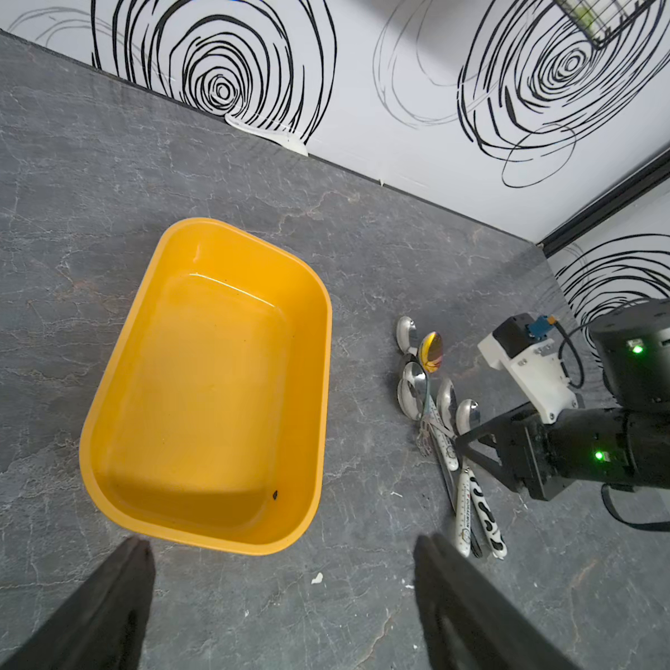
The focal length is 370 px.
**Question:** How far must I push the gripper forward so the fingertips line up with the cow-patterned handle @ (484,515)?
**Answer:** about 21.8 cm

**Question:** Which way is the cow-patterned handle @ (484,515) from the gripper, left or right?
**Answer:** right

